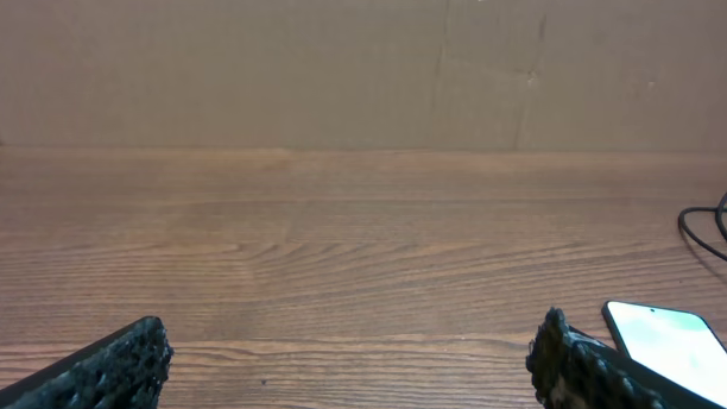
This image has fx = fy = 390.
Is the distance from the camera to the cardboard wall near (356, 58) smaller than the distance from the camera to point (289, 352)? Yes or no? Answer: no
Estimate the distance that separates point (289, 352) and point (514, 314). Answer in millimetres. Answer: 191 millimetres
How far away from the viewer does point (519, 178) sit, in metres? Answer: 0.556 metres
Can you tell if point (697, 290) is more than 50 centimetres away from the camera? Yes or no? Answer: no
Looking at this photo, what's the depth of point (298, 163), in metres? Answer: 0.572 metres
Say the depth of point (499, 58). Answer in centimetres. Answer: 57.7 centimetres
